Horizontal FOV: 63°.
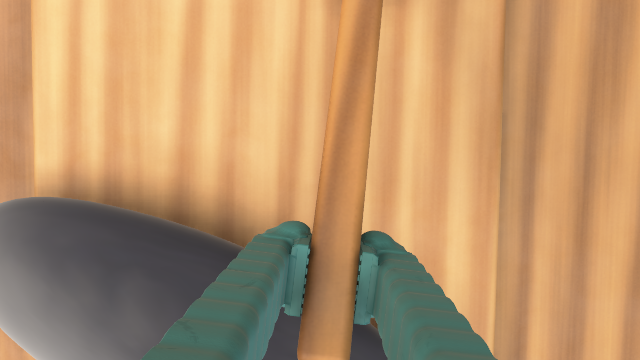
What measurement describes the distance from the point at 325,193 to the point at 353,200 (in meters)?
0.015

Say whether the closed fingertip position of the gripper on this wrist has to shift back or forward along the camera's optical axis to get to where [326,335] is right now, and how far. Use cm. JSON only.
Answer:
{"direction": "back", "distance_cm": 4.7}

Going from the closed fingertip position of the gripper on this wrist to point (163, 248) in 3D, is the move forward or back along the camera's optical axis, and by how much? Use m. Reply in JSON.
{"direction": "forward", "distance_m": 0.059}

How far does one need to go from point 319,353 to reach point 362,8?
0.205 meters

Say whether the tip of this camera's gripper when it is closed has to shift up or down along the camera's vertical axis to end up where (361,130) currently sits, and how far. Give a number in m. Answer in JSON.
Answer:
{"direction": "up", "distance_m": 0.079}

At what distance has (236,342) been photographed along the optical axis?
13.8 centimetres

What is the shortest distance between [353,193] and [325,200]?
0.61 inches

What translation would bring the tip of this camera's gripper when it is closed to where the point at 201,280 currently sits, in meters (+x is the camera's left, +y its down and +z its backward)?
(0.087, 0.017, -0.056)

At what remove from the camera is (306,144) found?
1.362ft

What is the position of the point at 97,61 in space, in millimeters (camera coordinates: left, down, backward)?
(177, -94, -414)

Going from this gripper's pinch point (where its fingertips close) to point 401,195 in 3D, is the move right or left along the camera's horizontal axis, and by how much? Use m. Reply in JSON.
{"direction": "right", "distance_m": 0.059}

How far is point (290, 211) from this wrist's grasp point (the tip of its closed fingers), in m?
0.126

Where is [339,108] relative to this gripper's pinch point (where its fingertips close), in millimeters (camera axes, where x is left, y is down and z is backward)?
(-5, -92, 2)

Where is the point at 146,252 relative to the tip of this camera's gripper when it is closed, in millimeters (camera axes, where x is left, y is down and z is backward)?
(125, -2, -57)

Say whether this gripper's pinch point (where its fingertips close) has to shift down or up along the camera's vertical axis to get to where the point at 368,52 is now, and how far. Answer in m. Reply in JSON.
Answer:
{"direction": "up", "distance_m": 0.127}

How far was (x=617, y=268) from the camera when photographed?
441mm

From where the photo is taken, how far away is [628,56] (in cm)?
43.1

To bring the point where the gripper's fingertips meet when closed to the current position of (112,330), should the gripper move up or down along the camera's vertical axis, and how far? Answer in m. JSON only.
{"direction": "down", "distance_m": 0.053}

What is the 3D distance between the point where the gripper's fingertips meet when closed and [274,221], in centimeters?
12.9

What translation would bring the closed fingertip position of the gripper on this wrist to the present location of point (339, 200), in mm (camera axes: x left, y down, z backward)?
(-4, -40, 22)
